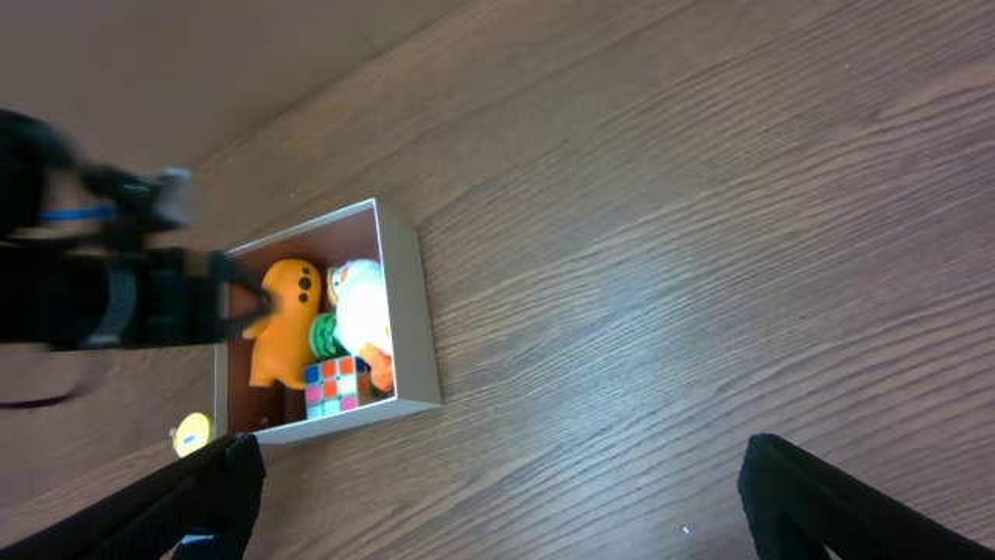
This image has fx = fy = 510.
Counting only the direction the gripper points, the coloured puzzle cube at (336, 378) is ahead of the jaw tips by 12.5 in.
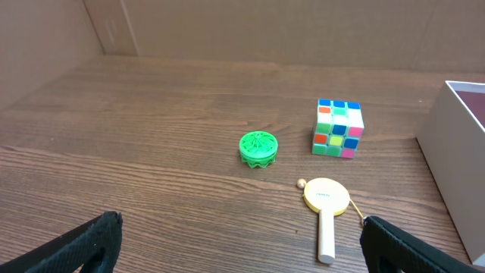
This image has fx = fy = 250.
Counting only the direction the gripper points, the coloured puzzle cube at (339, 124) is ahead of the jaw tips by 8.3 in.
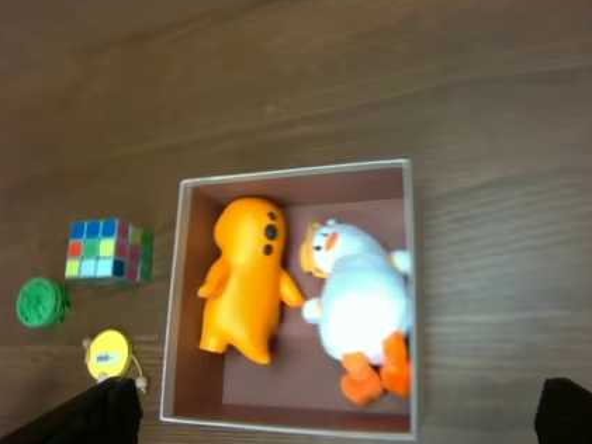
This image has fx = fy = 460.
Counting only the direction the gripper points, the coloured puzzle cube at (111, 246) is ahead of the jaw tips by 12.6 in.
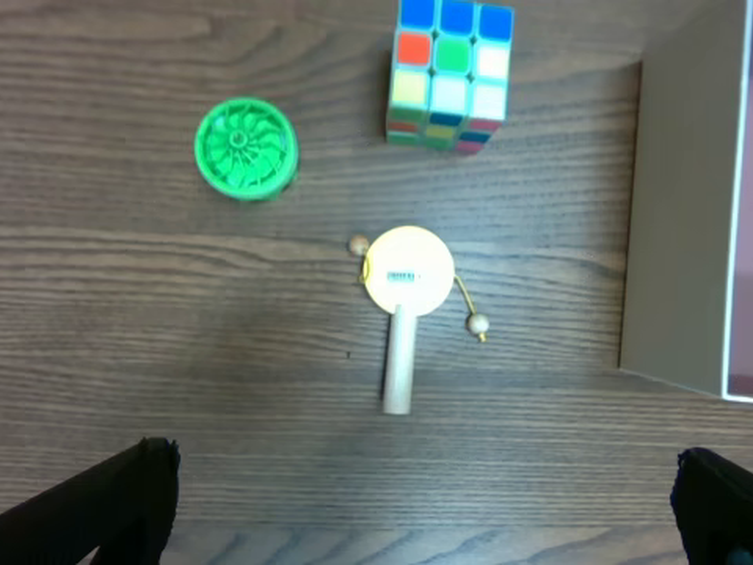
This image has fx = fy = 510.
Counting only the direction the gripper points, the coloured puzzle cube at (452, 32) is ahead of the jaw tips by 7.8 in.
